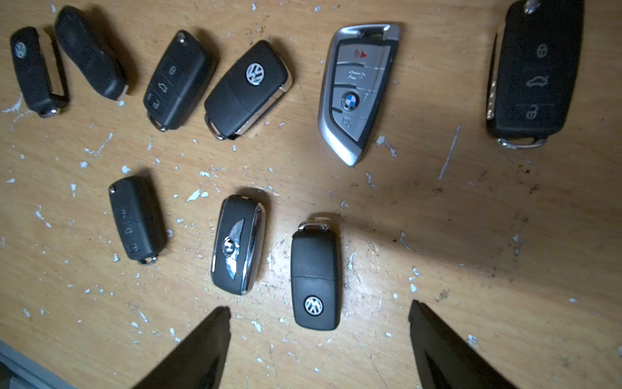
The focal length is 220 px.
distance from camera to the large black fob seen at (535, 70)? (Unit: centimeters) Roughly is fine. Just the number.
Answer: 11
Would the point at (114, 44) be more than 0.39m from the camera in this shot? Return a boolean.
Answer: False
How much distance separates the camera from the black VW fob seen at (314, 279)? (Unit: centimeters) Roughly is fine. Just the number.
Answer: 14
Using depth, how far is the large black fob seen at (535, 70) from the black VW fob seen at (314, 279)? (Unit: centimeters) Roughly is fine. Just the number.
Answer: 16
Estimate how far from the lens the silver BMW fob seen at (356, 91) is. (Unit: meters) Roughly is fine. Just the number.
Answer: 0.13
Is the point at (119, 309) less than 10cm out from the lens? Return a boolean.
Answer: False
